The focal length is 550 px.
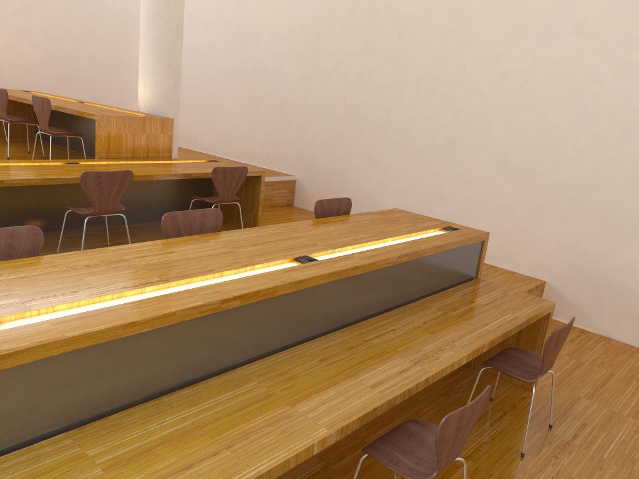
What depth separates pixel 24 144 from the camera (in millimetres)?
6739

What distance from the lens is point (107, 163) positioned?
15.3ft

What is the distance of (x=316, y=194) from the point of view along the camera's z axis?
6591 mm

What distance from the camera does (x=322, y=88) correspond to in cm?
634

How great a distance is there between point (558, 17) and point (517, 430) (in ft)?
11.1

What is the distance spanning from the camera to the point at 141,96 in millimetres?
5685

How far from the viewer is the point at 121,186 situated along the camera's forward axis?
3927 mm

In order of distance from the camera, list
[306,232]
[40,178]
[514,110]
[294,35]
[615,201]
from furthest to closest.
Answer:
[294,35] > [514,110] > [615,201] > [40,178] > [306,232]

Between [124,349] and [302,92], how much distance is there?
5.23m

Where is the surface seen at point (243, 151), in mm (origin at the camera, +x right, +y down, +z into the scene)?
(-1009, -1175, 7366)

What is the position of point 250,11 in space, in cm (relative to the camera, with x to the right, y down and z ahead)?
(-87, -287, 697)

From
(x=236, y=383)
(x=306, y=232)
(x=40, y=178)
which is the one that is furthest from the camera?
(x=40, y=178)

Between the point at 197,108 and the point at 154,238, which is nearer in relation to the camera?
the point at 154,238

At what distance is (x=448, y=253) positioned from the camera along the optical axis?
335 cm

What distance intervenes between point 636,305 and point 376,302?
2755 millimetres

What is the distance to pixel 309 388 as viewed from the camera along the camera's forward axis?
6.88ft

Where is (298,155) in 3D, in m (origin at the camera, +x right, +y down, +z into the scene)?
(-0.25, -1.02, 6.71)

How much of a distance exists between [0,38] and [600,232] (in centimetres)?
751

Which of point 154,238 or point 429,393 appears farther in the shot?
point 154,238

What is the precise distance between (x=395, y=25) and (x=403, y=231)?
303 centimetres

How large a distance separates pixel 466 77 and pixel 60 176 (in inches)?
142

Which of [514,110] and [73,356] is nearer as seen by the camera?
[73,356]

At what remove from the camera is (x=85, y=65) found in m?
8.17
